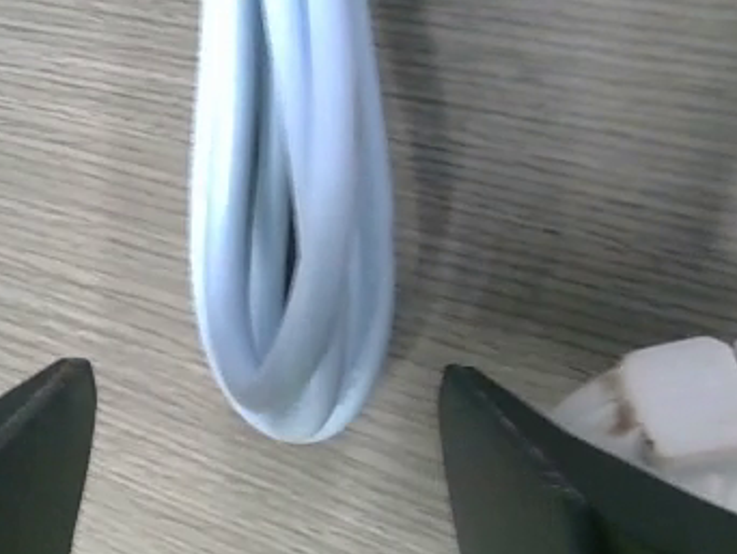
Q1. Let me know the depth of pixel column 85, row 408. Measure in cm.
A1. The camera is 13.8 cm from pixel column 85, row 408.

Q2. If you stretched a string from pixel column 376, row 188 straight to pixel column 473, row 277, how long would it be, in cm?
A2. I'd say 3.3 cm.

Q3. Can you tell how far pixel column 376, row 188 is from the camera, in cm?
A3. I'd say 13.7 cm.

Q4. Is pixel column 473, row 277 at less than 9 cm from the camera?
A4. no

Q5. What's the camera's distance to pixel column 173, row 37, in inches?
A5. It's roughly 6.8 in from the lens.

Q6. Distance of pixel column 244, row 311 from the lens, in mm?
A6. That's 148 mm.

